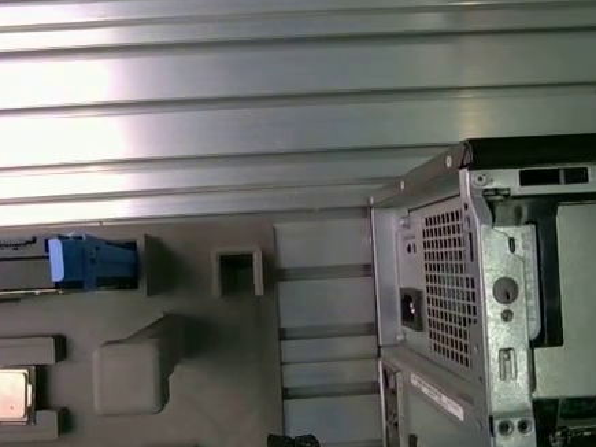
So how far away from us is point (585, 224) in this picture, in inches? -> 8.7 inches.
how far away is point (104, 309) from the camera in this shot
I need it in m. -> 0.348 metres.
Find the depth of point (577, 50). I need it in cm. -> 39.6 centimetres.
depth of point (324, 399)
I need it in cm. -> 36.2 centimetres.
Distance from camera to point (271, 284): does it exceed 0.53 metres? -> No.
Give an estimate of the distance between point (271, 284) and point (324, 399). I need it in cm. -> 8.5 centimetres.
